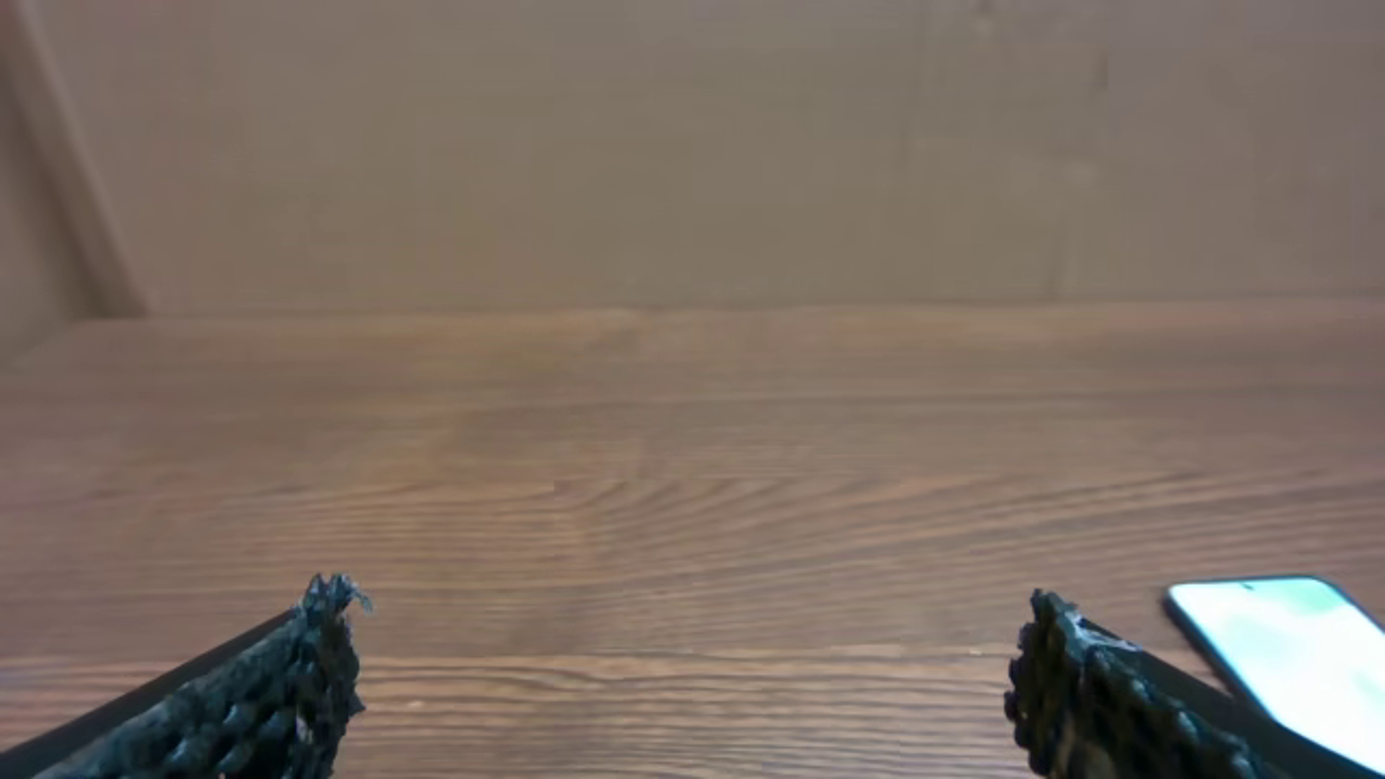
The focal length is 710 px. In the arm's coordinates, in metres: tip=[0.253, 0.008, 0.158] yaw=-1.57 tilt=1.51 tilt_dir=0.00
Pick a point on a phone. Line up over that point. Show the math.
Phone: pixel (1286, 637)
Spot straight below the gripper: below the picture
Gap right in the picture: about 0.246 m
Gap up in the picture: about 0.137 m
Picture right, in the arm's axes = (cos(yaw), sin(yaw)) = (cos(-1.57), sin(-1.57)) = (0.001, -1.000)
Picture up, in the arm's axes = (-sin(yaw), cos(yaw)) = (1.000, 0.001)
Move = gap right * picture right + gap up * picture up = 0.246 * (0.001, -1.000) + 0.137 * (1.000, 0.001) = (0.137, -0.246) m
Goal = tip + move = (0.253, 0.008) + (0.137, -0.246) = (0.390, -0.238) m
Length of the move = sqrt(0.137^2 + (-0.246)^2) = 0.282 m
Lined up before moving (within 0.02 m)? 0.282 >= 0.02, so no
